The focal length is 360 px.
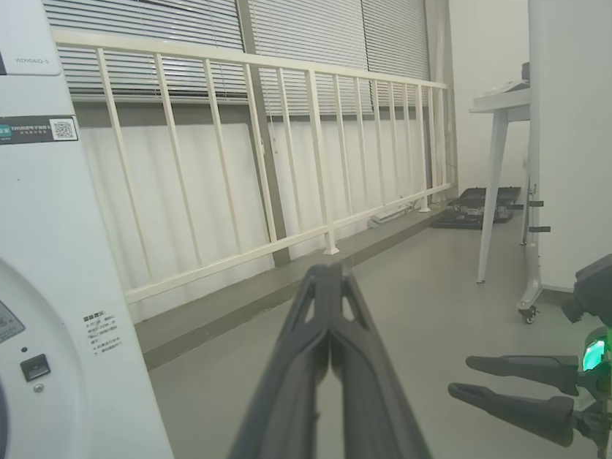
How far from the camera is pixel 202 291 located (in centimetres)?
162.0

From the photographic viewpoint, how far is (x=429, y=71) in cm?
211.0

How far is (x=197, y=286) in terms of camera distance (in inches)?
62.80

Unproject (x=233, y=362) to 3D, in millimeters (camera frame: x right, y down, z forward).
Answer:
(-228, 420, 1201)

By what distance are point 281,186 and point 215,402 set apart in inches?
34.07

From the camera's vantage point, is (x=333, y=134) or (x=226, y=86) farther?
(x=333, y=134)

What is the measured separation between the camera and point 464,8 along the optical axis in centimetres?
202.3

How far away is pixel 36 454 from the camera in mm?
381

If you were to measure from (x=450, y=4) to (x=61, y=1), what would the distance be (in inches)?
80.62

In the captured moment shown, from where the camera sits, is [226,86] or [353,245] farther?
[353,245]

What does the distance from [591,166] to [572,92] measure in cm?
21.8

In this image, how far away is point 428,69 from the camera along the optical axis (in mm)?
2101

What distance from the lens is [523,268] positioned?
1498mm

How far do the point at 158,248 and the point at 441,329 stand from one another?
104.1 cm

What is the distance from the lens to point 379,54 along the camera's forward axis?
1.789 m

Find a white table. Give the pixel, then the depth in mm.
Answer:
(499, 101), 1070 mm

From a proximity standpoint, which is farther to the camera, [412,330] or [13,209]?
[412,330]

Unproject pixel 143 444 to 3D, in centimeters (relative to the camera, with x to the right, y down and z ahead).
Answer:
(-18.6, 24.6, 44.2)
